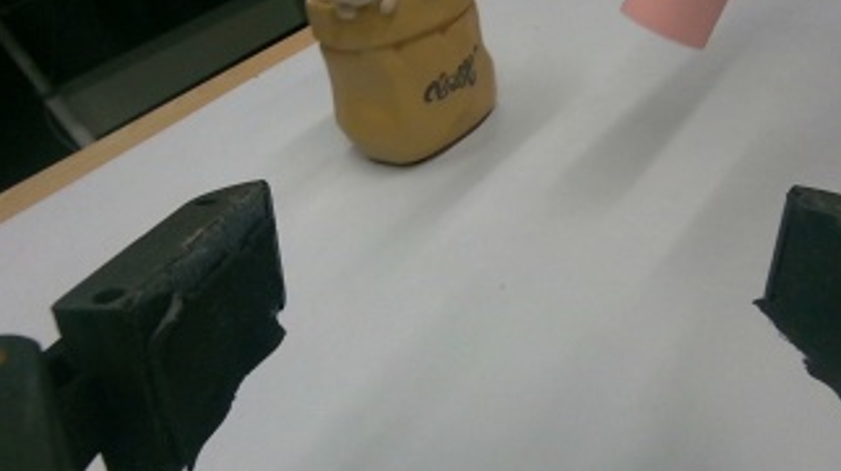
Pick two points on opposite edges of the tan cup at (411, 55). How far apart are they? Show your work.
Physical span ≈ 7.3 cm
Edge pixels: (330, 78), (481, 36)
Apparent span = √((481 − 330)² + (78 − 36)²) = 157 px
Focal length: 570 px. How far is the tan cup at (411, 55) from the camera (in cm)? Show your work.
Depth = focal length × physical span ÷ apparent span = 570 × 7.3 ÷ 157 = 26.5 cm
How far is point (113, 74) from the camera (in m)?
1.47
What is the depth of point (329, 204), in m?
0.27
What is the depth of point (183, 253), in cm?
7.4
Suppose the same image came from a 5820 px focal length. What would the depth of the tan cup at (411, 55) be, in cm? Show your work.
Depth = focal length × physical span ÷ apparent span = 5820 × 7.3 ÷ 157 = 270.6 cm
